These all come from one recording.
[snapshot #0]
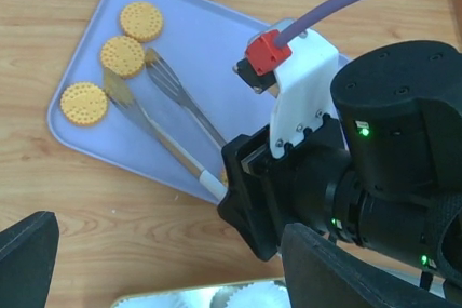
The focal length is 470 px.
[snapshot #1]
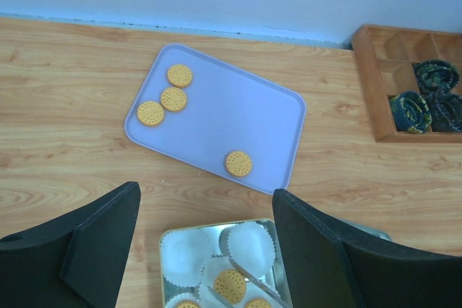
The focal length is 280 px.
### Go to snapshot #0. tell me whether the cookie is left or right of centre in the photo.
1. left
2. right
1

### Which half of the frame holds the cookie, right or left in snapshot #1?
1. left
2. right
1

